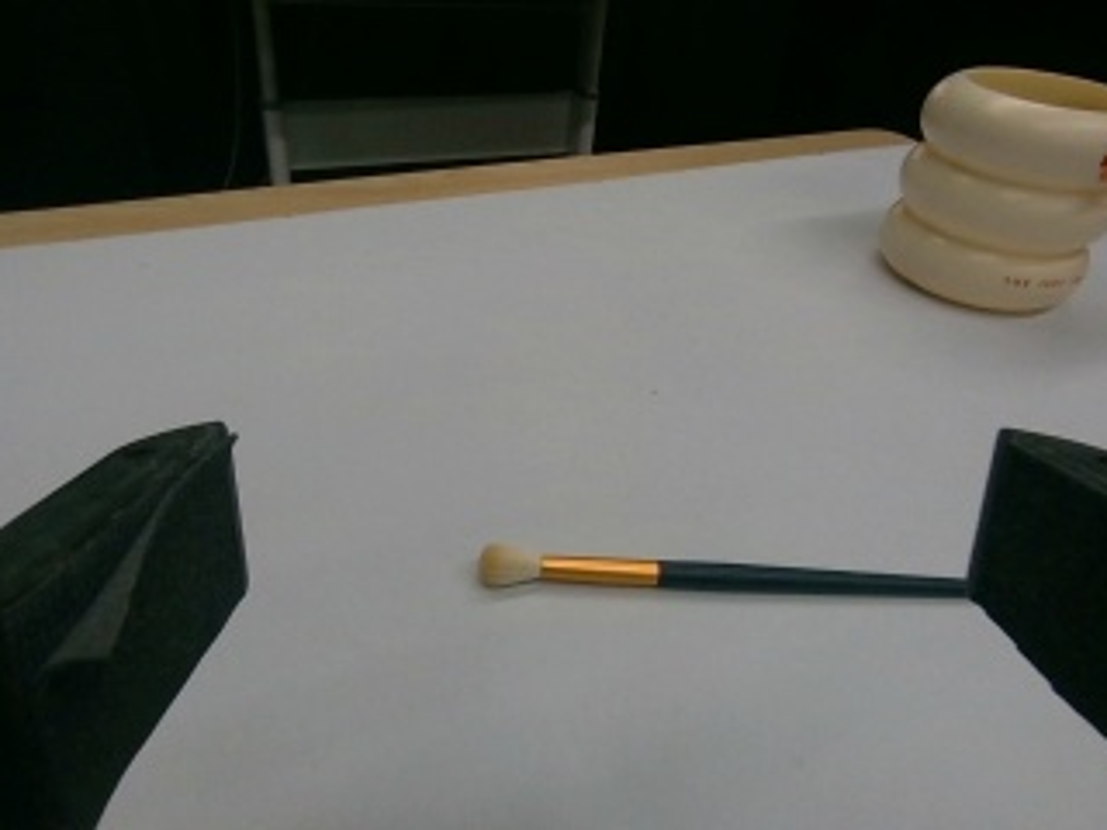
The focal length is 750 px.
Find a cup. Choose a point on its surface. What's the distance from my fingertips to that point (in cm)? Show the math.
Where the fingertips would meet: pixel (597, 465), depth ≈ 11.4 cm
Cup: pixel (1025, 164), depth ≈ 33.7 cm
Ahead = object depth − fingertip depth = 33.7 − 11.4 = 22.3 cm
Right of the fingertips ≈ 21.3 cm
Down from the fingertips ≈ -12.1 cm
Distance = √(ahead² + right² + down²) = √(22.3² + 21.3² + (-12.1)²) = 33.1 cm
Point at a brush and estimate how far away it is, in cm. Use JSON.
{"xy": [510, 565], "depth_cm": 22.3}
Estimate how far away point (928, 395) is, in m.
0.323
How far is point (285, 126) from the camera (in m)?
1.607
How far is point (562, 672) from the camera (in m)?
0.203
